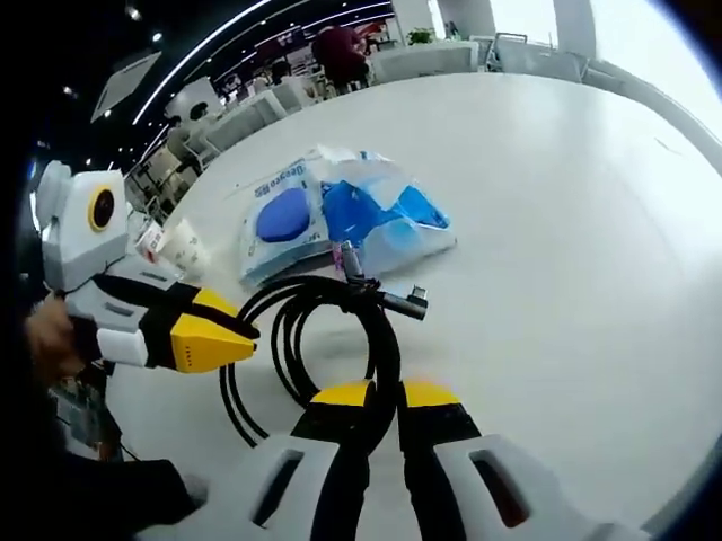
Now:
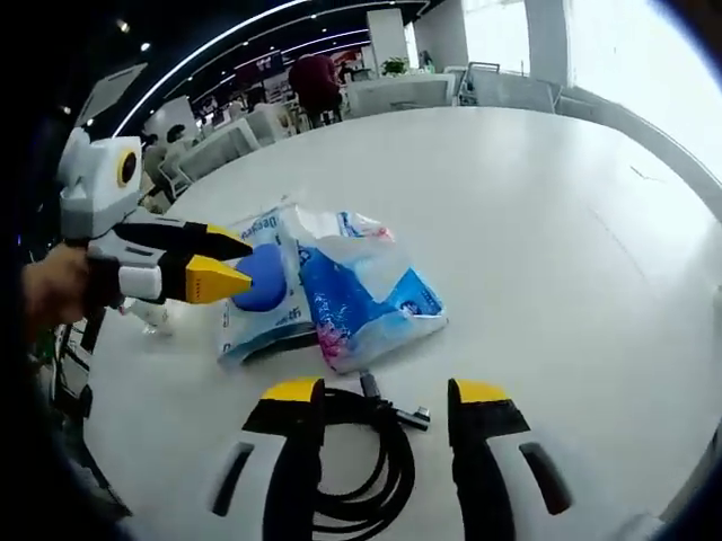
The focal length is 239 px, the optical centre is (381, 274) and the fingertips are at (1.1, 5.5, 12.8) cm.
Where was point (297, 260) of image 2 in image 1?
[320, 196]
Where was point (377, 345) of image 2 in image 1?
[385, 256]
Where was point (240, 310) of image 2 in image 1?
[265, 242]
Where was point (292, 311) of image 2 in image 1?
[312, 236]
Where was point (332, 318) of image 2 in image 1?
[346, 234]
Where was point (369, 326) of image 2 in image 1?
[375, 232]
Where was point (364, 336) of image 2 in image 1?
[372, 244]
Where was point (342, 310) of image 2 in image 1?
[355, 226]
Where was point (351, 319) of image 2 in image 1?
[362, 233]
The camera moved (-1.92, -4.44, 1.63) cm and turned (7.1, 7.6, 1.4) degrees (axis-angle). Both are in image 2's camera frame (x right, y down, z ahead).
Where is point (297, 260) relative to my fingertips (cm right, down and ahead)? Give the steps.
Same point in image 1: (320, 196)
Lens distortion: too large to triangulate
Depth ≈ 27.1 cm
Right of the camera ≈ -10.0 cm
Down from the camera ≈ -1.7 cm
Offset = (right, down, depth) − fingertips = (-10.0, -1.7, 27.1) − (1.1, 5.5, 12.8) = (-11.1, -7.2, 14.3) cm
Between the fingers? no
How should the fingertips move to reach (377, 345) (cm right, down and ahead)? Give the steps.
Same point in image 1: (385, 256)
Lens distortion: small
Corrected for the turn = (385, 256) rotated by (-7.1, -7.6, -1.4) degrees = (353, 286)
Shift in y = 286 − 345 = -59 px
Pixels from centre = 286 − 274 = 12 px
Depth = (focal length × move down − pixels from centre × move ahead) ÷ shift = (239 × (-4.44) − 12 × 1.63) ÷ (-59) = (-1061.16 − 19.56) ÷ (-59) = -1080.72 ÷ (-59) = 18.3 cm
Right of the camera ≈ -0.3 cm
Down from the camera ≈ 5.6 cm
Offset = (right, down, depth) − fingertips = (-0.3, 5.6, 18.3) − (1.1, 5.5, 12.8) = (-1.4, 0.1, 5.5) cm
Between the fingers? no
